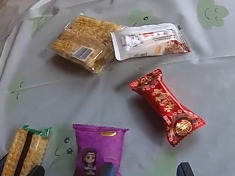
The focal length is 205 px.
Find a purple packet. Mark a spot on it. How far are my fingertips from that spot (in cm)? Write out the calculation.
Where the fingertips would meet: at (147, 169), depth ~ 12.9 cm
Purple packet: at (97, 154), depth ~ 17.4 cm
Ahead = object depth - fingertip depth = 17.4 - 12.9 = 4.5 cm
Right of the fingertips ~ -4.4 cm
Down from the fingertips ~ -0.1 cm
Straight-line distance = sqrt(ahead**2 + right**2 + down**2) = sqrt(4.5**2 + (-4.4)**2 + (-0.1)**2) = 6.3 cm
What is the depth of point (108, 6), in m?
0.303
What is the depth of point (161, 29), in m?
0.237
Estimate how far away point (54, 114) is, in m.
0.240
